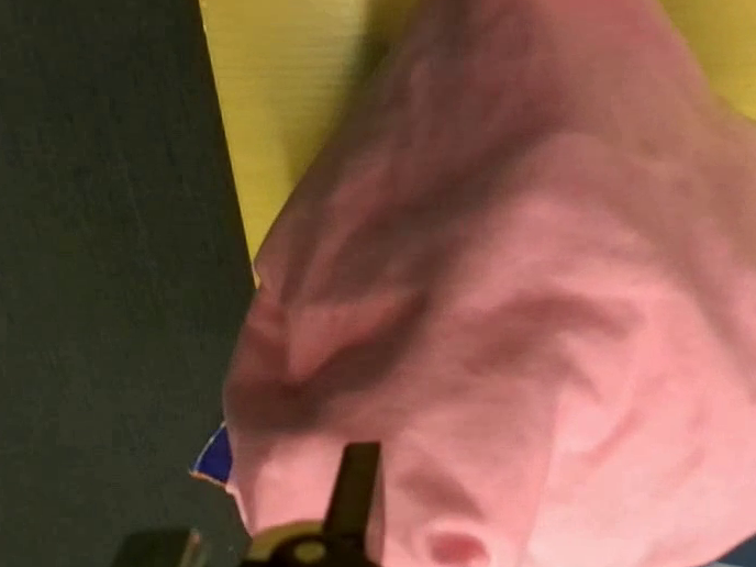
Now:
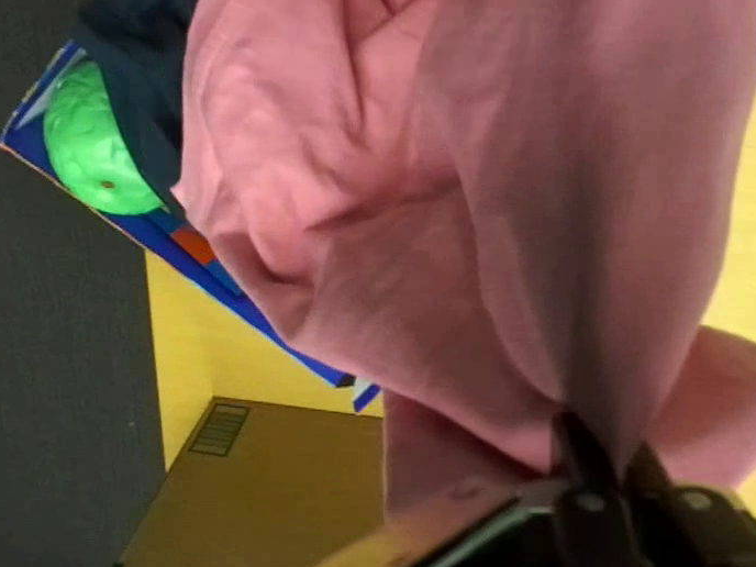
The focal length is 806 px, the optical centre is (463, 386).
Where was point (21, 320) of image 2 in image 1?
[104, 469]
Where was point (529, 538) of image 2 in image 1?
moved
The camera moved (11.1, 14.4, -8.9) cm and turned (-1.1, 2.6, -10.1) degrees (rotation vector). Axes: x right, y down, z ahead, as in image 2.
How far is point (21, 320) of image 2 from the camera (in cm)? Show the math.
Same point in image 1: (104, 469)
Lens distortion: small
With the camera's turn undone = (104, 469) rotated by (1.1, -2.6, 10.1) degrees = (52, 386)
Disparity in y = 386 - 320 = 66 px
Pixels from centre = 386 - 386 = 0 px
Depth = (focal length × move down - pixels from centre × move ahead) / disparity = (806 × 14.4 - 0 × (-8.9)) / 66 = (11606.4 - 0) / 66 = 11606.4 / 66 = 175.9 cm
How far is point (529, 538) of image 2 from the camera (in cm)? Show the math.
Same point in image 1: it moved, so can't triangulate
Depth ≈ 12.5 cm
